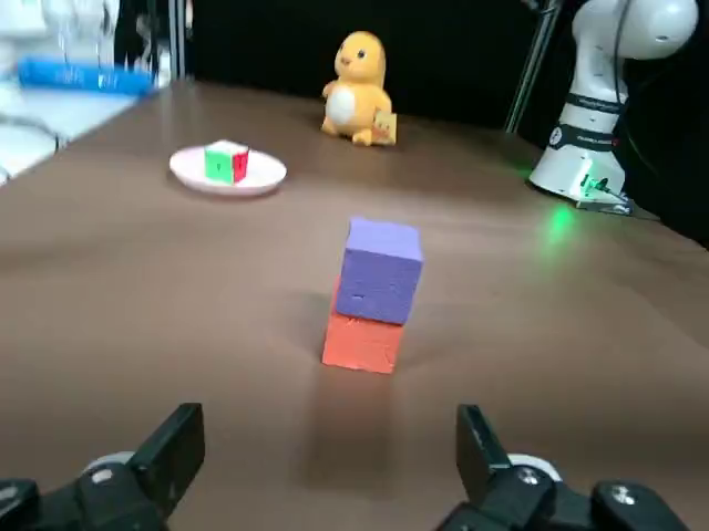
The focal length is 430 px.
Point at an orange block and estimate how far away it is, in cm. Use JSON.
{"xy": [360, 343], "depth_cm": 36.9}
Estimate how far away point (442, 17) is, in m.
1.36
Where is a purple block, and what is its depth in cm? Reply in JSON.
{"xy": [382, 264], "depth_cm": 32.7}
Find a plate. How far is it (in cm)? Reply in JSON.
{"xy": [267, 172], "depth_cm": 72.6}
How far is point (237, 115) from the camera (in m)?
1.09
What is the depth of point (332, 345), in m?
0.37
